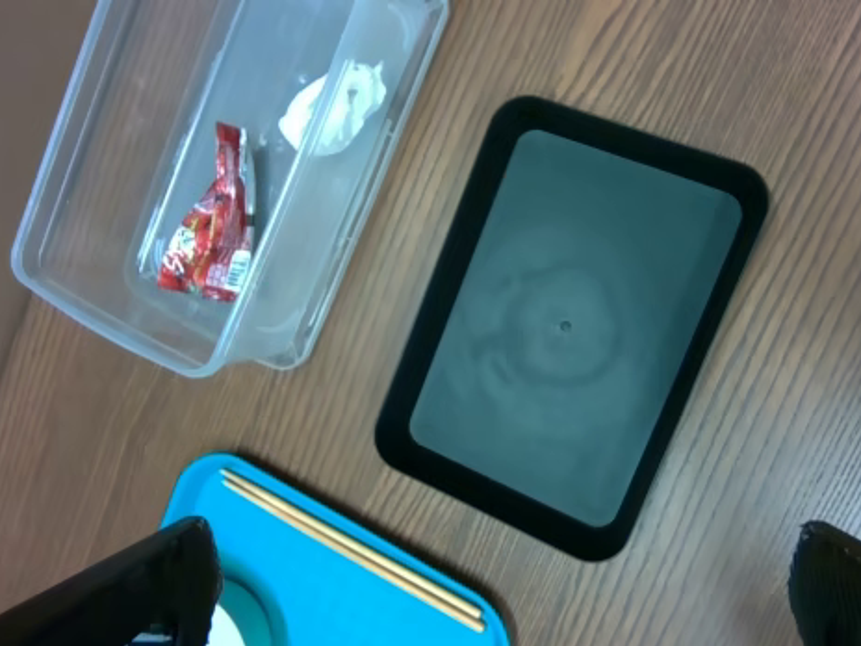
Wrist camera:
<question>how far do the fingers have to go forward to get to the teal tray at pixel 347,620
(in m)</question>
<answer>Around 0.26 m to go.</answer>
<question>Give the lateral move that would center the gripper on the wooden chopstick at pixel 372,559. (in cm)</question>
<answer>10 cm to the left, roughly.</answer>
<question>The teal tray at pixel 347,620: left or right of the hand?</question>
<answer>The answer is left.</answer>
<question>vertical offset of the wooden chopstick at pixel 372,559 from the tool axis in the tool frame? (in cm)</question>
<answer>It's 28 cm down in the gripper's frame.</answer>
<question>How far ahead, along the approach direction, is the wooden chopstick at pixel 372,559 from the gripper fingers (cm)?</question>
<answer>27 cm from the fingertips.</answer>
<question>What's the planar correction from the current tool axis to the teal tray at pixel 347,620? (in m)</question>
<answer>Move 0.12 m to the left and 0.33 m down.</answer>
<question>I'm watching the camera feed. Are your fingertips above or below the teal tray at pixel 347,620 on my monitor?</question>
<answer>In the camera image, the fingertips are above the teal tray at pixel 347,620.</answer>
